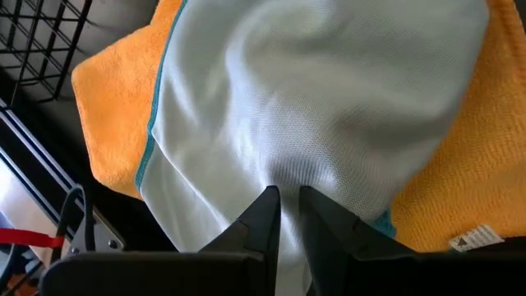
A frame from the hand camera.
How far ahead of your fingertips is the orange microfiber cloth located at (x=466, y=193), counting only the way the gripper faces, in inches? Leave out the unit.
1.2
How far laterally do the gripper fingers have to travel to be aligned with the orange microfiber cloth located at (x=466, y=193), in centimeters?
right by 9.8
